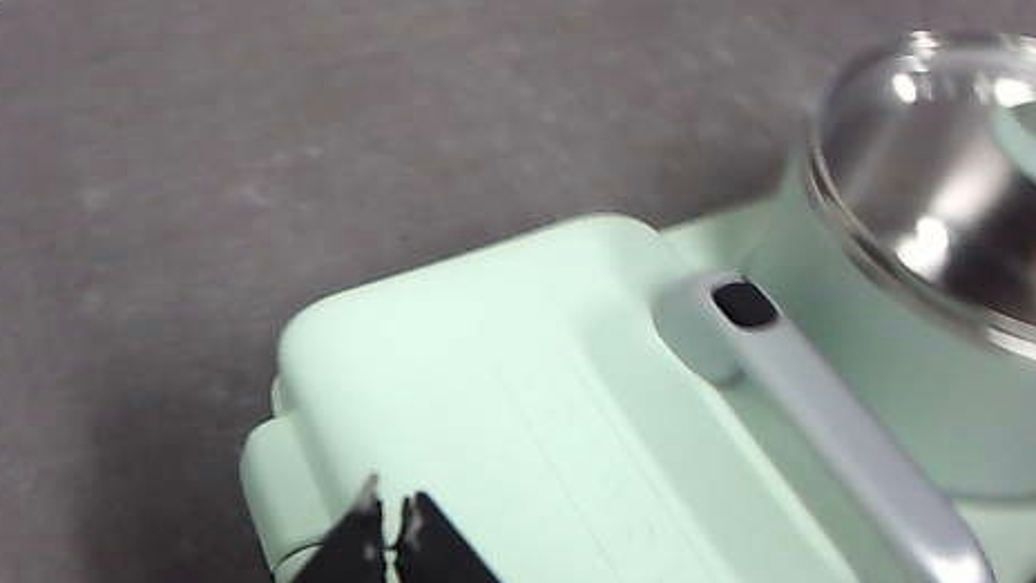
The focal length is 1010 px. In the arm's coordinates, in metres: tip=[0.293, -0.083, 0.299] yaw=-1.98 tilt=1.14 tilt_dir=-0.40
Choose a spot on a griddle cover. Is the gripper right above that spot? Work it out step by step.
Griddle cover: at (557, 485)
Where the gripper would land: below the image
Offset right in the image: about 0.048 m
Offset up in the image: about 0.122 m
Image right, in the arm's axes = (cos(yaw), sin(yaw)) = (cos(-1.98), sin(-1.98)) = (-0.398, -0.917)
Image up, in the arm's axes = (-sin(yaw), cos(yaw)) = (0.917, -0.398)
Move = offset right * image right + offset up * image up = 0.048 * (-0.398, -0.917) + 0.122 * (0.917, -0.398) = (0.093, -0.093) m
Target = tip + move = (0.293, -0.083) + (0.093, -0.093) = (0.386, -0.176) m
Length of the move = sqrt(0.093^2 + (-0.093)^2) = 0.132 m
Lined up (within 0.02 m)? 0.132 >= 0.02, so no
